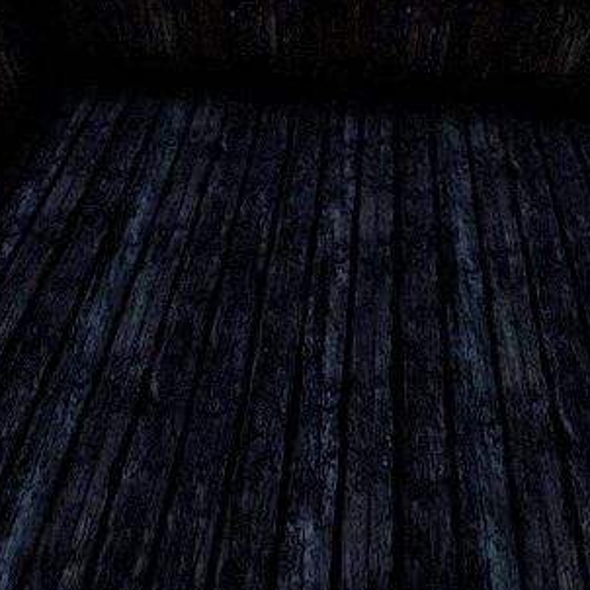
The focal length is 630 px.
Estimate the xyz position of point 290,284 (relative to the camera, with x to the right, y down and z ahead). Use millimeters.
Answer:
(-31, -56, 3551)

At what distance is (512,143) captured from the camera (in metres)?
4.43

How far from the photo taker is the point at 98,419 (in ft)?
9.75

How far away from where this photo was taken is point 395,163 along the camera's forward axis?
4300 millimetres

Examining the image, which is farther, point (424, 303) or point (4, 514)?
point (424, 303)

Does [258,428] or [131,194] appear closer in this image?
[258,428]

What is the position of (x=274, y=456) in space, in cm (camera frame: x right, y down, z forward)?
(-10, 74, 286)

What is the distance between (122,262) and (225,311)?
2.40 ft

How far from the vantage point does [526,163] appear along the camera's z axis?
429cm

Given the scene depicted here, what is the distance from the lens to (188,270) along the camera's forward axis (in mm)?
3613

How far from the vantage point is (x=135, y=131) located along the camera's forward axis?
4498 millimetres

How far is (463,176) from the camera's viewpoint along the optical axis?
13.7 feet

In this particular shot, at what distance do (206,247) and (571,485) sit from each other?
2302mm

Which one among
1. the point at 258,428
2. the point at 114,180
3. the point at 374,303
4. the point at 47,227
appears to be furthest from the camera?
the point at 114,180

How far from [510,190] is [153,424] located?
270 cm

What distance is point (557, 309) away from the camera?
3.44m

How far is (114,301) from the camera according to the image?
11.3 feet

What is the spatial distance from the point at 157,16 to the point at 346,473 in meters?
3.51

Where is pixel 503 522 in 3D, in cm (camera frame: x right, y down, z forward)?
(89, 98, 267)

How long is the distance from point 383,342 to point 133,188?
1963 mm

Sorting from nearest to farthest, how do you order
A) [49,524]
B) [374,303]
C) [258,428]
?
[49,524]
[258,428]
[374,303]

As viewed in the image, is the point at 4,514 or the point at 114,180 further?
the point at 114,180

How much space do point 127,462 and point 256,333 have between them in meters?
0.94
